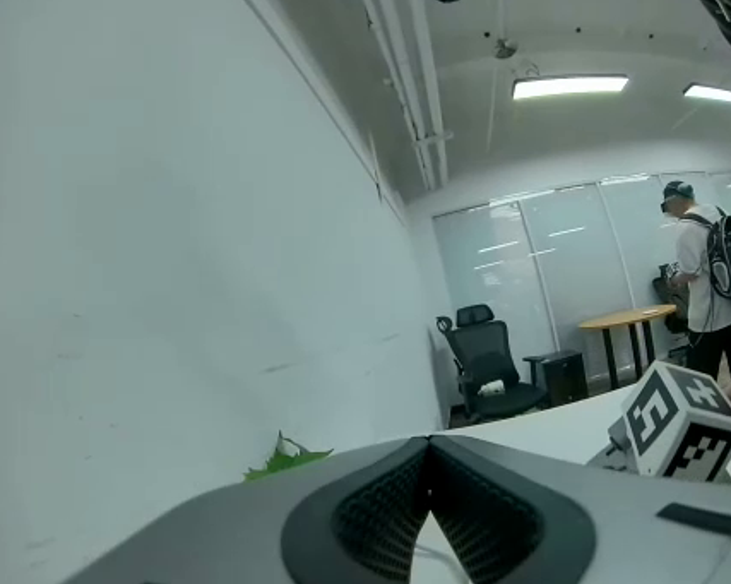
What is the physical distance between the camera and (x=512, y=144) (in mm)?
2816

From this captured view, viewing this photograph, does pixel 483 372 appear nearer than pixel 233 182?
No

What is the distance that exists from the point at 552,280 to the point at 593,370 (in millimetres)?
1232

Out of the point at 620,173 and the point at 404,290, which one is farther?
the point at 620,173

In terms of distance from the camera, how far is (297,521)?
50 millimetres

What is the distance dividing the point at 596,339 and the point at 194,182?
358.0 centimetres

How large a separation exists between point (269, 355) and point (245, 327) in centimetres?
7.7

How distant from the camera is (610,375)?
77.73 inches

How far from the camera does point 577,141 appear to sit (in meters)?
2.47

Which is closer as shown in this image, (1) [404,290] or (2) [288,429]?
(2) [288,429]

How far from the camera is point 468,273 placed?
2.93 metres

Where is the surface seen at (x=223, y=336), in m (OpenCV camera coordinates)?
(-0.241, 0.071, 0.418)

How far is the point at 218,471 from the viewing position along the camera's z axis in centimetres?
31.2

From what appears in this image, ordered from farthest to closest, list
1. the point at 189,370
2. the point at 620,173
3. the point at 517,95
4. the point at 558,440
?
the point at 620,173
the point at 517,95
the point at 558,440
the point at 189,370

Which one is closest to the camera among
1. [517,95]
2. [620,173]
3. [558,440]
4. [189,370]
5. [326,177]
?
[189,370]

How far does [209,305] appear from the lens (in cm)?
41.0

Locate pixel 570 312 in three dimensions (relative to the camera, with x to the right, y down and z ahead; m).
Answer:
(2.382, 0.207, 2.409)

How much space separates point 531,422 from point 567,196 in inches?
127.44

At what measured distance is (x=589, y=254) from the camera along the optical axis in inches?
93.45

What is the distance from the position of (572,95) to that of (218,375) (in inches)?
159.50

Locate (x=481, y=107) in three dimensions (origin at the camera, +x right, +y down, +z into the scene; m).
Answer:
(1.280, -2.263, 2.542)

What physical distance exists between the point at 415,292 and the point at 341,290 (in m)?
1.61

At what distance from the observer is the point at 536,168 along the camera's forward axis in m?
2.69
